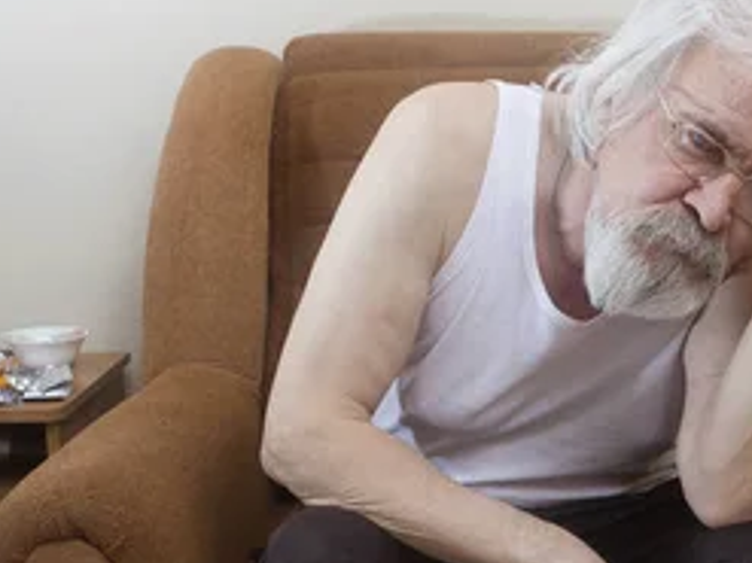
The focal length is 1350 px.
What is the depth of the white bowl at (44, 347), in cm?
173.3
